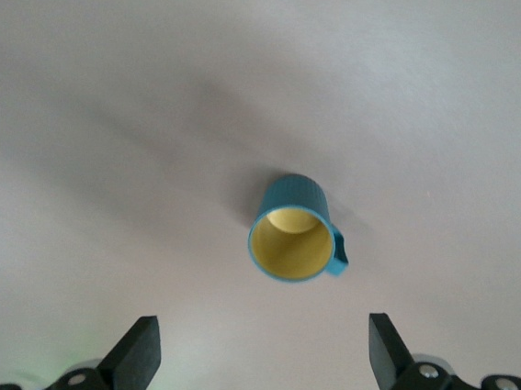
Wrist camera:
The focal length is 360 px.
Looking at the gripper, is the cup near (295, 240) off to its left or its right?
right
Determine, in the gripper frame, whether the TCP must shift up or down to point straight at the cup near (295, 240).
down
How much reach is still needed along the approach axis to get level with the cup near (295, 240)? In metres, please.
0.239
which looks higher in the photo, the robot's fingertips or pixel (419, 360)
the robot's fingertips
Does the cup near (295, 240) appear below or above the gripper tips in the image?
above
